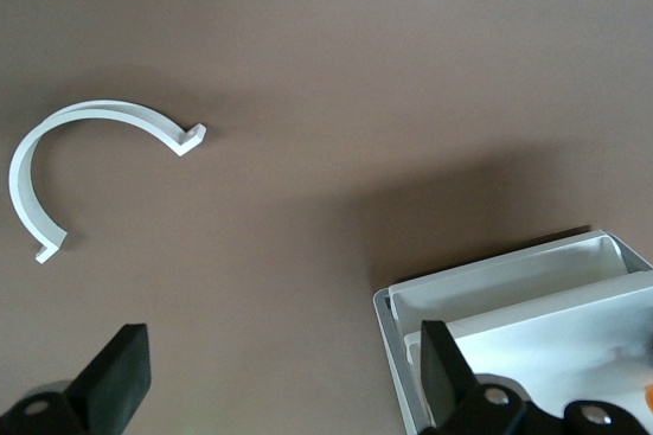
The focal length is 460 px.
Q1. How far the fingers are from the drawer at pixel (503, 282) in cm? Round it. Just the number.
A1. 41

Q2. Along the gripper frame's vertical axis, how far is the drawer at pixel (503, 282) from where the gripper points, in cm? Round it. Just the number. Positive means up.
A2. -11

